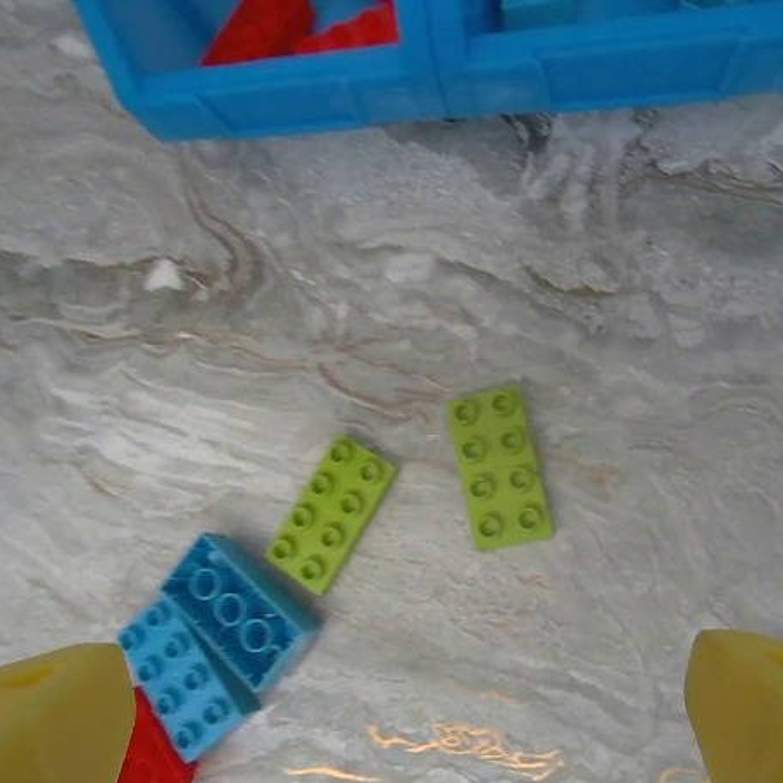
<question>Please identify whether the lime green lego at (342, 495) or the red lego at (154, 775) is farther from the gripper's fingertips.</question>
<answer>red lego</answer>
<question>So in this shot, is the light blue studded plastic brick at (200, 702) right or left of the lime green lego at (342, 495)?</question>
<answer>left</answer>
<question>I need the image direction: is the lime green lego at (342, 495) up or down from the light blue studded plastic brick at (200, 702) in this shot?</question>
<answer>up</answer>
